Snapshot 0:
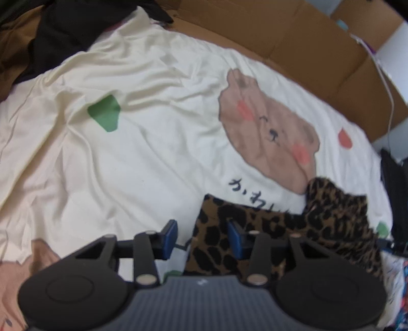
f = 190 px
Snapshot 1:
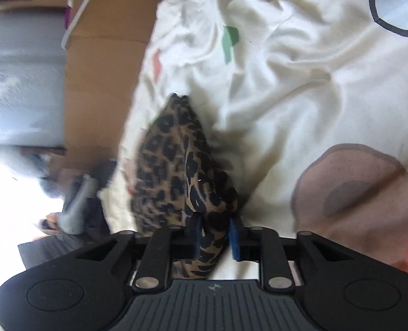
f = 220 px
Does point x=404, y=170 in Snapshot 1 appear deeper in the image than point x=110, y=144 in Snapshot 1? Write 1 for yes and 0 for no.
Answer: 0
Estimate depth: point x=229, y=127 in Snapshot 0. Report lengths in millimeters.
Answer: About 236 millimeters
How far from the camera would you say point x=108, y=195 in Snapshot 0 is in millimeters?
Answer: About 160 millimeters
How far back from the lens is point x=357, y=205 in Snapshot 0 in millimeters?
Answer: About 202 millimeters
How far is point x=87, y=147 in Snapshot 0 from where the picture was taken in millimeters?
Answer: About 165 millimeters
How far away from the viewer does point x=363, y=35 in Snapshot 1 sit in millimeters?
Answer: About 88 millimeters
